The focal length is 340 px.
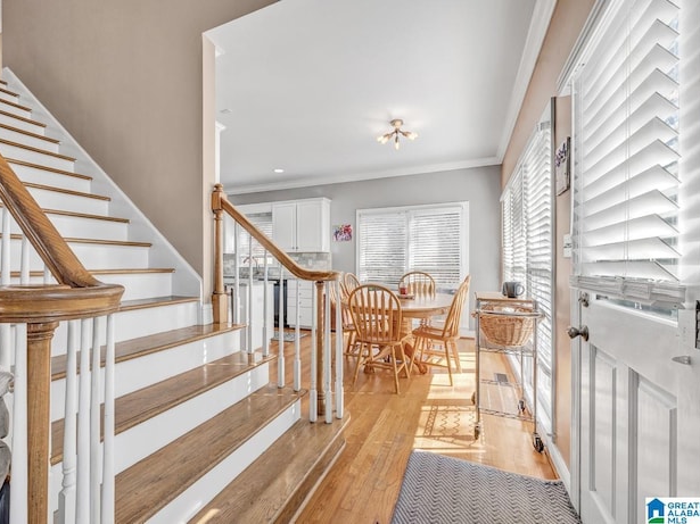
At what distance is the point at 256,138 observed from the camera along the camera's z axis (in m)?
4.12

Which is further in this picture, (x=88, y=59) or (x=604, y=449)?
(x=88, y=59)

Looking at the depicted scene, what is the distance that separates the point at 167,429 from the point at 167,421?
0.04 metres

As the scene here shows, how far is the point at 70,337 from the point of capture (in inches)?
29.0

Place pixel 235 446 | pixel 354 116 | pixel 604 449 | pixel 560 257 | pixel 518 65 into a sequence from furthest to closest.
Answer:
1. pixel 354 116
2. pixel 518 65
3. pixel 560 257
4. pixel 235 446
5. pixel 604 449

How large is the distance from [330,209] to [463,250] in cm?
232

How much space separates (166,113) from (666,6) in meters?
2.61

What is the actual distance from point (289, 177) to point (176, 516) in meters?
5.30

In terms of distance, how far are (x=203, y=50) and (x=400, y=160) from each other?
319 centimetres

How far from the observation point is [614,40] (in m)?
1.14

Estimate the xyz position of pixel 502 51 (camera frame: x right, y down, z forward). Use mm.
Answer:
(1078, -1488, 2427)

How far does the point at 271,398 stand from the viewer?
76.3 inches

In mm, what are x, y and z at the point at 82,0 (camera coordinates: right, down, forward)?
(-2136, -2093, 2754)

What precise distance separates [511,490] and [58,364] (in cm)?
212

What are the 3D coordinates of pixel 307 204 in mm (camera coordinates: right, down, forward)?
(-713, -988, 5845)

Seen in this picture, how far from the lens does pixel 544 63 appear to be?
2145 millimetres

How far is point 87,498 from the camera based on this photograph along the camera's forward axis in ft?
2.56

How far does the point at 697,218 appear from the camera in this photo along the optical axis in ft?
2.43

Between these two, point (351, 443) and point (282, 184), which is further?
point (282, 184)

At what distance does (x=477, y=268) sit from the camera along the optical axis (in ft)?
16.4

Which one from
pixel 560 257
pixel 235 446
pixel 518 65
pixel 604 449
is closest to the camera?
pixel 604 449

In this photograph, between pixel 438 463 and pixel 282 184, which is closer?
pixel 438 463

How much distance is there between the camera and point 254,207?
6.37 m
